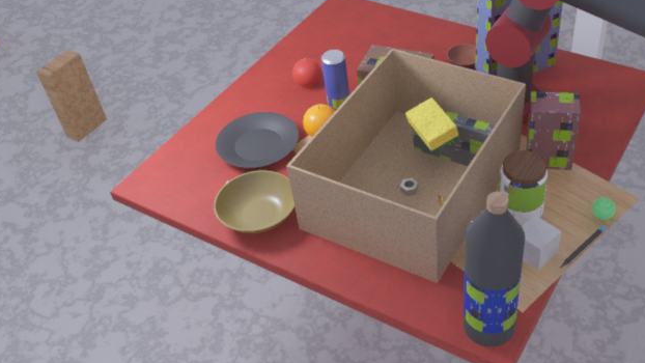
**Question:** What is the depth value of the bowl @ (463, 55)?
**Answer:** About 1.81 m

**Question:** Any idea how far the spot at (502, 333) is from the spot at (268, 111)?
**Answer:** About 0.80 m

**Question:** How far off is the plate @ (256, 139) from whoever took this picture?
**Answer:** About 1.67 m

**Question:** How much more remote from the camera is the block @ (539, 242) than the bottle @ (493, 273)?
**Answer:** About 0.20 m

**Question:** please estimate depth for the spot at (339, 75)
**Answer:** About 1.65 m

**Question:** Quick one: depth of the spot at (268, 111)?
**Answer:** About 1.74 m

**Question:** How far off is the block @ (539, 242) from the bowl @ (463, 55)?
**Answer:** About 0.66 m

